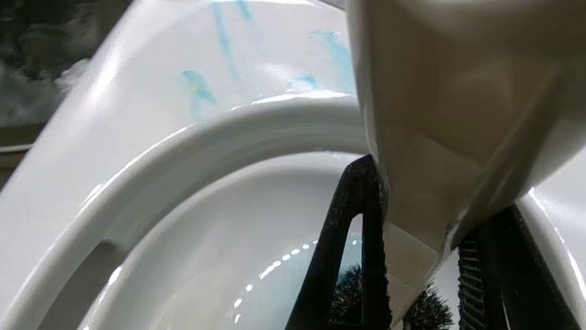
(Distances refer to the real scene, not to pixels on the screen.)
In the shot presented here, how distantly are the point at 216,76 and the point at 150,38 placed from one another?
49mm

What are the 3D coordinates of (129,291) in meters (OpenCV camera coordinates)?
(-0.102, 0.080, 0.339)

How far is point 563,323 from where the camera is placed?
0.073m

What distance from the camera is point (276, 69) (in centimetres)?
30.9

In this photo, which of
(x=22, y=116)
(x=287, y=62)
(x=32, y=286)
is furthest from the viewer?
(x=22, y=116)

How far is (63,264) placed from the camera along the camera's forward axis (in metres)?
0.288

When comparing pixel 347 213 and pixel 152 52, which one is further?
pixel 152 52

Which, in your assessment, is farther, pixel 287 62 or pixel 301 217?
pixel 301 217

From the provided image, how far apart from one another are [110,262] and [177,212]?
4.9 centimetres

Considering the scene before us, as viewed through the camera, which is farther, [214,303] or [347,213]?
[214,303]

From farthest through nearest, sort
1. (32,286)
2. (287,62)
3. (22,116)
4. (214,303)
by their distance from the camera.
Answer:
(22,116) > (214,303) > (287,62) > (32,286)

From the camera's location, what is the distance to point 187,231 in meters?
0.355

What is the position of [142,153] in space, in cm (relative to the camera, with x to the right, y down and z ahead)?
(-8.1, -0.6, 29.7)

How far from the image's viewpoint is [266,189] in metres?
0.366

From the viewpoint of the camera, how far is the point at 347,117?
309 mm

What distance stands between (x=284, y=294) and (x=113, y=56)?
0.214 m

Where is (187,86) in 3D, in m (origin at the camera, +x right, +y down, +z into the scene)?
(-0.059, -0.045, 0.310)

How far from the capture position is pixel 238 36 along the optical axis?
12.59 inches

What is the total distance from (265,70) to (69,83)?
0.384 meters

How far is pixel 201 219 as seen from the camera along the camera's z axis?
35.6 cm

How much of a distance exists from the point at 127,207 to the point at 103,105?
5.9cm

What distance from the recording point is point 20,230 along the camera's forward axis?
0.287m

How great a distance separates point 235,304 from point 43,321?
139 millimetres
